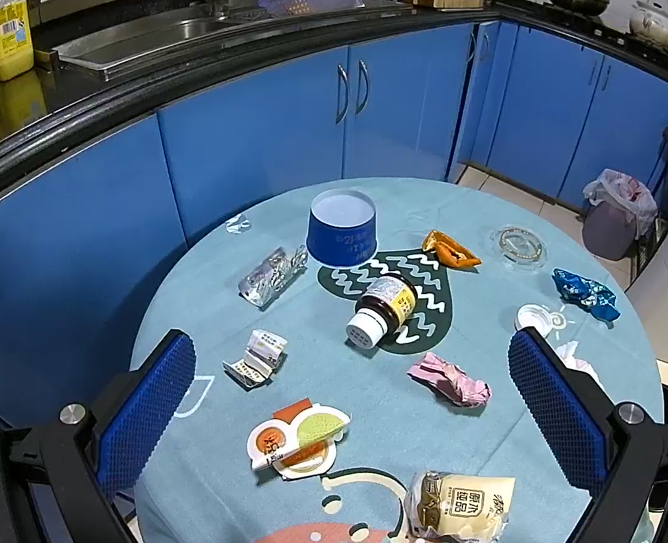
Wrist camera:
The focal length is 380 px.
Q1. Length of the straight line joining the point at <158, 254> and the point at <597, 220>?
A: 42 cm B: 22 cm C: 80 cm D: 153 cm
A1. D: 153 cm

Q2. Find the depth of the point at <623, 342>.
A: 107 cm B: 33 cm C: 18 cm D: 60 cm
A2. B: 33 cm

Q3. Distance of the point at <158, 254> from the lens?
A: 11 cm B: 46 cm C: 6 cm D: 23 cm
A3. B: 46 cm

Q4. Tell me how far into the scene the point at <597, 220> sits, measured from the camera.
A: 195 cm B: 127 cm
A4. B: 127 cm

